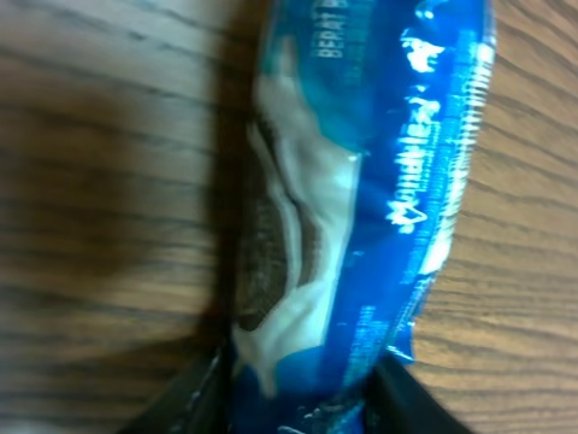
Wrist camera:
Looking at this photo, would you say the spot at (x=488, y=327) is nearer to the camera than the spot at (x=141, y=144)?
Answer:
No.
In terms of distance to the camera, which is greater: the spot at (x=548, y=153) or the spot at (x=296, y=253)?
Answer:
The spot at (x=548, y=153).
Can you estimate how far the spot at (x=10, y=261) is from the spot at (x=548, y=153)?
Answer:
169 millimetres.
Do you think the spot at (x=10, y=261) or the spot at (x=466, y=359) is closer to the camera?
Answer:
The spot at (x=10, y=261).
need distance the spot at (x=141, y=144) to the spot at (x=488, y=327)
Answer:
140 millimetres.
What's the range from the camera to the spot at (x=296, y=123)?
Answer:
63 millimetres.
